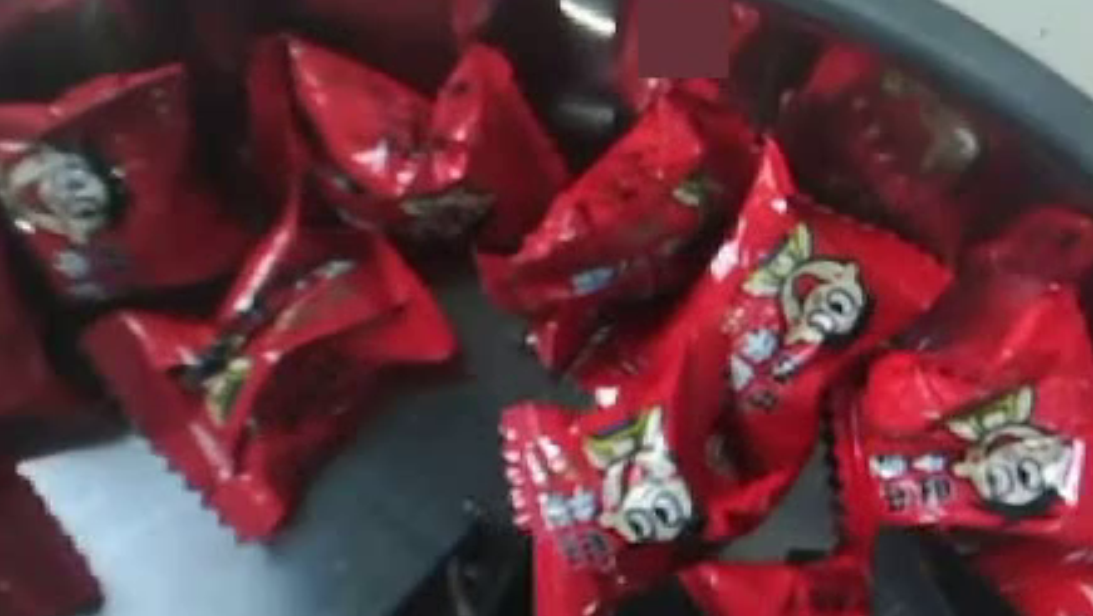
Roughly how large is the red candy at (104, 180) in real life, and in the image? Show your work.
Real size ≈ 2.4 cm
Opposite edges: (68, 91), (150, 291)
Apparent size = √((150 - 68)² + (291 - 91)²) = 216 px
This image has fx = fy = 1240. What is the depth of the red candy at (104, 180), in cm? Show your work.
Depth = focal length × real size / apparent size = 1240 × 2.4 / 216 = 13.8 cm
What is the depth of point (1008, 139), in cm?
13.5
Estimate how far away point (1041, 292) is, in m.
0.142
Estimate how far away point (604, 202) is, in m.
0.143
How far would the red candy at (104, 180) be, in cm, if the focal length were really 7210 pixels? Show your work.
Depth = focal length × real size / apparent size = 7210 × 2.4 / 216 = 80.1 cm
